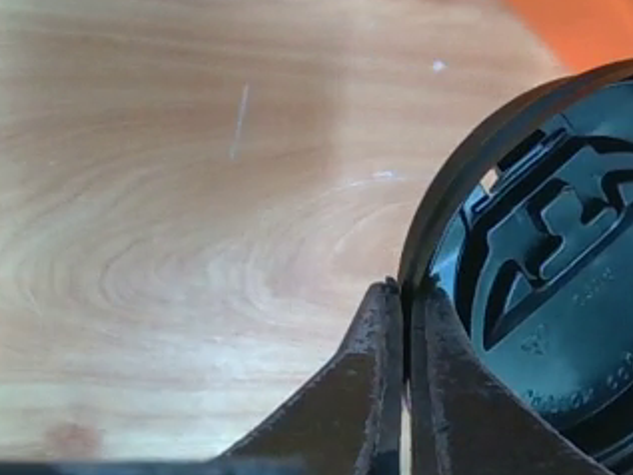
Please report the distance between the lens and the spot at (268, 88).
~10.4 inches
How far back from the lens is the spot at (484, 164)?
~5.5 inches
Depth of the spot at (386, 38) from the viewer?
~10.9 inches
Check: the spot at (164, 262) nearer than 20 inches to camera?
Yes
In the actual world, the spot at (268, 88) is how far from the spot at (386, 38)?
~1.7 inches
Distance of the spot at (256, 136) from the lens?
~10.5 inches
